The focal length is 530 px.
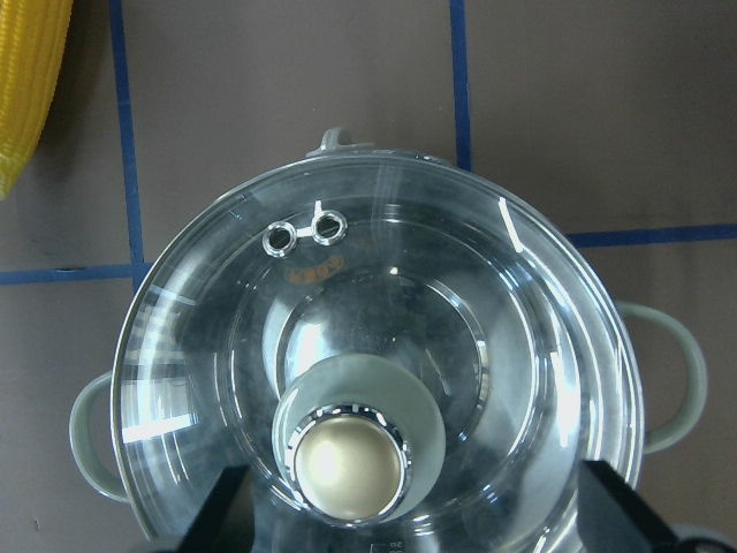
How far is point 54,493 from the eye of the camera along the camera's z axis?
413 millimetres

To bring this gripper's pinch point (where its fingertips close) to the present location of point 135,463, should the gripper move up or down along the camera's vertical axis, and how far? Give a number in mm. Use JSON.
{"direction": "down", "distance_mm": 32}

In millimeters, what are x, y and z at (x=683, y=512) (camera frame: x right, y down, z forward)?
(214, 166, 368)

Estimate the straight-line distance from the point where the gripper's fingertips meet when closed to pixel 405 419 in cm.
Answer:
5.0

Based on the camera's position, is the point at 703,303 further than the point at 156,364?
Yes

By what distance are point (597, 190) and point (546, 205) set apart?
35mm

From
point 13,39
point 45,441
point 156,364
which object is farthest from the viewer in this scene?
point 45,441

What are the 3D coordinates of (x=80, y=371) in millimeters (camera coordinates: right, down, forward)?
(-225, 75, 405)

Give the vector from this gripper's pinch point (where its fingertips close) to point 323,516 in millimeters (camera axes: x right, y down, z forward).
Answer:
(-30, 30, 36)

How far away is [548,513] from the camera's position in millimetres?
260

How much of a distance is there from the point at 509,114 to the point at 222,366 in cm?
24.8

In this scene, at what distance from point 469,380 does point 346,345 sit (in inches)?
3.11

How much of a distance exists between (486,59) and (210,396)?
0.280 metres

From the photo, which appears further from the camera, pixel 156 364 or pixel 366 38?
pixel 366 38

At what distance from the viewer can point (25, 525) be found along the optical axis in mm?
418

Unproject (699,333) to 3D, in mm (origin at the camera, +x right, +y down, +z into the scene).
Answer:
(220, 41, 360)

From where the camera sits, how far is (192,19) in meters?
0.380

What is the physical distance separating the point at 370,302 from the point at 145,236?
18.6cm

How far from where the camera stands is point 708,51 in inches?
13.73

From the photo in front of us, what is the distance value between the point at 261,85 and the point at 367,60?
0.077m

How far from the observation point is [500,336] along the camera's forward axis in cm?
31.2

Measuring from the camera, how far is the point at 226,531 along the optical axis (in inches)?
4.64

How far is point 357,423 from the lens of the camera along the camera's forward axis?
191mm

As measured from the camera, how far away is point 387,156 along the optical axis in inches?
9.63

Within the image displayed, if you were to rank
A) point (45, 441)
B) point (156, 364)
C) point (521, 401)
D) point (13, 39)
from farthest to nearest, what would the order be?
point (45, 441)
point (13, 39)
point (521, 401)
point (156, 364)

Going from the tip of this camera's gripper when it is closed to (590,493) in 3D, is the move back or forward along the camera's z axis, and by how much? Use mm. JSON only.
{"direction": "back", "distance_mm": 22}

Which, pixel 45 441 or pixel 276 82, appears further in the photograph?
pixel 45 441
